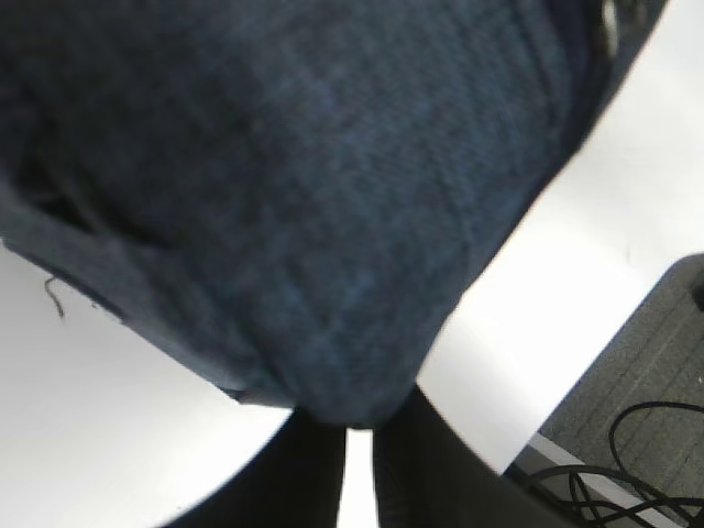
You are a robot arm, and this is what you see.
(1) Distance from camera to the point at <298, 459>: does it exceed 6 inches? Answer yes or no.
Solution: No.
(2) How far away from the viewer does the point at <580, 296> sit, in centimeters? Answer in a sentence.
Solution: In camera coordinates, the point at <580, 296> has a depth of 31.4 centimeters.
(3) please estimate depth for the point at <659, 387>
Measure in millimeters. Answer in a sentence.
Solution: The point at <659, 387> sits 1006 millimeters from the camera.
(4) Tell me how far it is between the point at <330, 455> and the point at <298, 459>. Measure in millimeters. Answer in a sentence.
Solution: Measured in 3D, the distance from the point at <330, 455> to the point at <298, 459> is 6 millimeters.
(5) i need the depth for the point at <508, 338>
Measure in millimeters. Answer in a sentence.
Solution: The point at <508, 338> is at a depth of 294 millimeters.
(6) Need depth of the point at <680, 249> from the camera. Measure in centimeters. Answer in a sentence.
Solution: The camera is separated from the point at <680, 249> by 34.2 centimeters.
